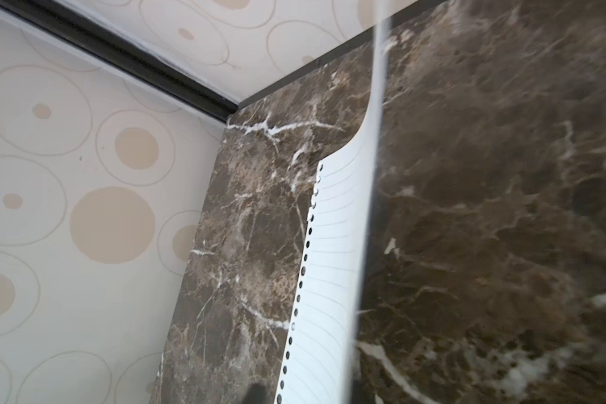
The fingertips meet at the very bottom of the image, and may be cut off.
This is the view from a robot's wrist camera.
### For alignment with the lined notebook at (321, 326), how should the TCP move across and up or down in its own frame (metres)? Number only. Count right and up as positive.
(0.011, -0.056)

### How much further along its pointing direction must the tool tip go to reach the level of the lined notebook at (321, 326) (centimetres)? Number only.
8.6

